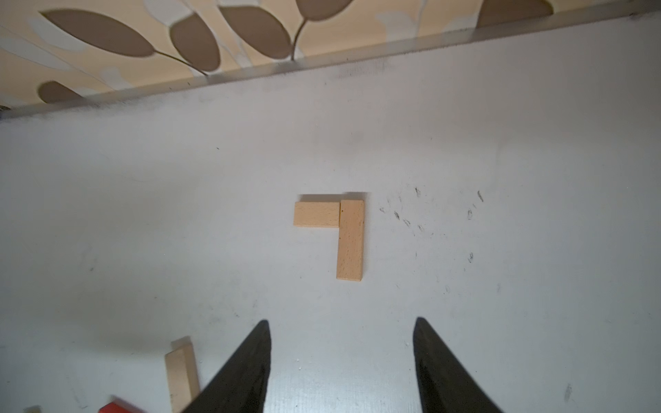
- Which of the surface at <440, 19> or the long block near <351, 239> is the shorter distance from the camera?
- The long block near <351, 239>.
- How far apart are the short block near <316, 213> and the long block near <351, 239> in real space, point to point in centimeters?
- Around 5.2 cm.
- What depth does the camera see the short block near <316, 213> at in centimeters?
- Around 29.0 cm.
- Camera distance of the surface at <383, 93> in centimeters?
- Around 33.0 cm.
- Checking: how far is the surface at <567, 263> from the surface at <69, 312> in centimeters?
- Around 66.5 cm.
